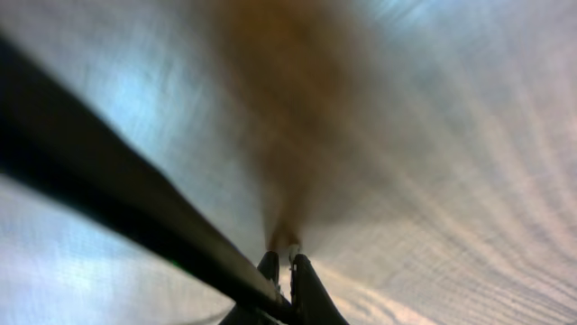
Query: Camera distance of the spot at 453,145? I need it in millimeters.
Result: 67 mm
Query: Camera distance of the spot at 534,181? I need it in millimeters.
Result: 77 mm
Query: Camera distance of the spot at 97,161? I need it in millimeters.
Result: 67 mm
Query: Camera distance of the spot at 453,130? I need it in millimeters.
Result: 64 mm
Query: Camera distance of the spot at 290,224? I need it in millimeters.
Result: 86 mm
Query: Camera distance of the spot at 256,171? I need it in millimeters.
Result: 71 mm
